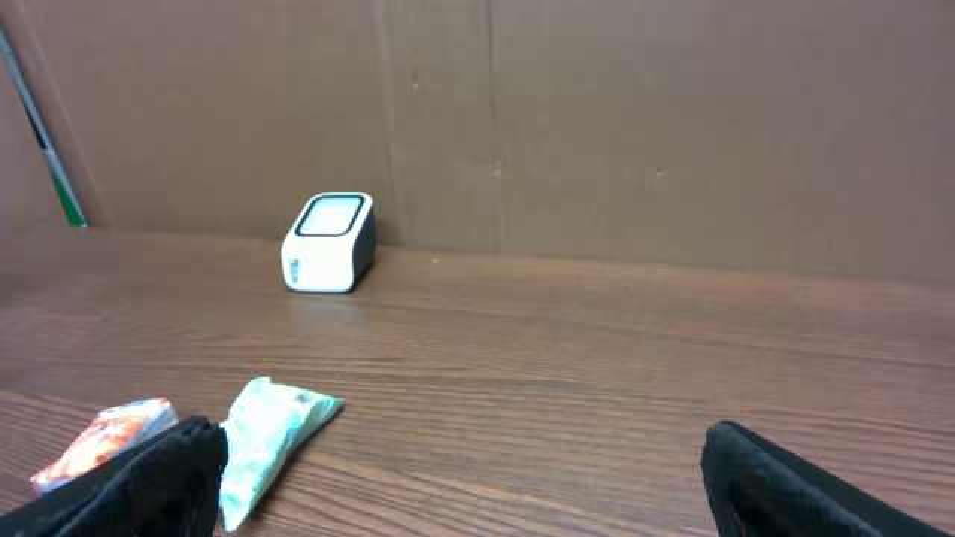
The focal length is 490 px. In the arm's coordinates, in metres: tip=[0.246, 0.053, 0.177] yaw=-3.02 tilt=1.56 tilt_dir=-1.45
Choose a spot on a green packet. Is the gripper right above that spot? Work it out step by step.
Green packet: pixel (276, 412)
Where the gripper would land: below the picture
Error right in the picture ≈ -0.150 m
Error up in the picture ≈ 0.198 m
Picture right, in the arm's axes = (cos(yaw), sin(yaw)) = (cos(-3.02), sin(-3.02)) = (-0.993, -0.121)
Picture up, in the arm's axes = (-sin(yaw), cos(yaw)) = (0.121, -0.993)
Move = error right * picture right + error up * picture up = -0.150 * (-0.993, -0.121) + 0.198 * (0.121, -0.993) = (0.173, -0.178) m
New position = tip + move = (0.246, 0.053) + (0.173, -0.178) = (0.419, -0.125) m
Length of the move = sqrt(0.173^2 + (-0.178)^2) = 0.248 m
Lined up (within 0.02 m)? 0.248 >= 0.02, so no
